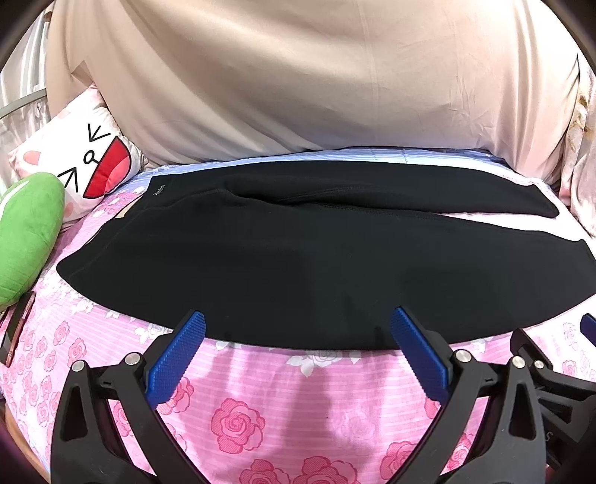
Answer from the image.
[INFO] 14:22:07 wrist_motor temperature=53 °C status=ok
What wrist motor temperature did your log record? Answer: The log recorded a wrist motor temperature of 53 °C.
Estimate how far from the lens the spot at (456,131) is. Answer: Roughly 34.7cm
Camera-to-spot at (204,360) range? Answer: Roughly 14.1cm
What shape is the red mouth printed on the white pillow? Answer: The red mouth is roughly a half circle.
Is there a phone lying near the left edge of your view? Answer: Yes, a phone is lying near the left edge.
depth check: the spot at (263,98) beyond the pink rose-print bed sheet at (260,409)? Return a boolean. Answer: True
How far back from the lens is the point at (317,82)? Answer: Roughly 31.0cm
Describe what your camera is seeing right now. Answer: A pair of black pants lies folded lengthwise on a bed with a pink rose-print sheet, with a white cartoon-face pillow, a green cushion and a phone on the left, a beige padded surface behind, and black gripper arms with blue pads in front.
